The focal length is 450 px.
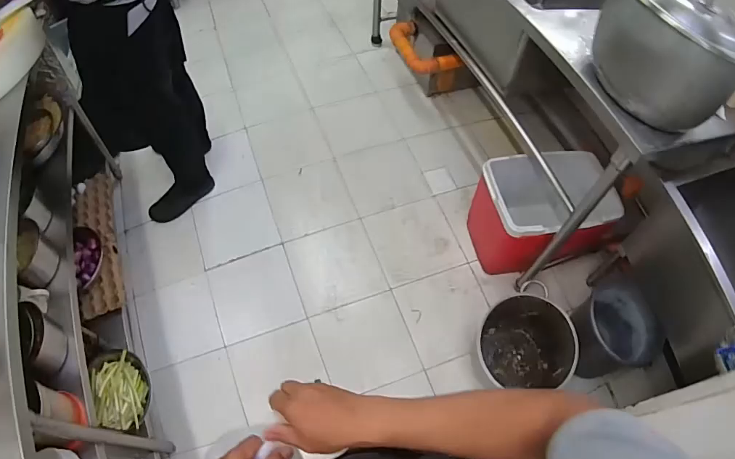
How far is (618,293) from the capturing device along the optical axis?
4.320 feet

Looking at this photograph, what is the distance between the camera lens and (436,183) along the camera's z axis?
1692 mm

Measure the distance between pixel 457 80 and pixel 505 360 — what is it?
1.215 metres

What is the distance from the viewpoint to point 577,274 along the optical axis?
5.026ft

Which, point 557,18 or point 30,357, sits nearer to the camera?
point 30,357

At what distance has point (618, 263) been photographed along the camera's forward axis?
131.0cm

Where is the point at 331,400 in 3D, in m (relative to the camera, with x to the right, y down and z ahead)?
(-0.038, 0.180, 0.451)

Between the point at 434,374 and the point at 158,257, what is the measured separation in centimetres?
108.9

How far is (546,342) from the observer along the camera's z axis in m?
1.388

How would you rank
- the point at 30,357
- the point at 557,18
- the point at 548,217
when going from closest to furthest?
the point at 30,357
the point at 557,18
the point at 548,217

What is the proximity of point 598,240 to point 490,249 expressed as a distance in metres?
0.467

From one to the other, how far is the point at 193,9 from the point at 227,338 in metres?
1.978

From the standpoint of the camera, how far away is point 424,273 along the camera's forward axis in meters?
1.527

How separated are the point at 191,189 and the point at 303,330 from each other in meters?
0.691

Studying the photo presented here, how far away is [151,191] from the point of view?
5.560 feet

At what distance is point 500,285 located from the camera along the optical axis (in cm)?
152.4

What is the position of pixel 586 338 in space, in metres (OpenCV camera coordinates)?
(0.683, 0.319, 1.250)

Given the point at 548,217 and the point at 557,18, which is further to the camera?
the point at 548,217

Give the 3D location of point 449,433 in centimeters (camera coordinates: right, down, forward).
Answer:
(8.0, 19.4, 39.5)

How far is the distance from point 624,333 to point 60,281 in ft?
5.646

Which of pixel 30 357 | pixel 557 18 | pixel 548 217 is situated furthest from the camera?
pixel 548 217

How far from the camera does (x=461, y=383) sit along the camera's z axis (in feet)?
4.487

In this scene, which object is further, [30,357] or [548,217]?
[548,217]
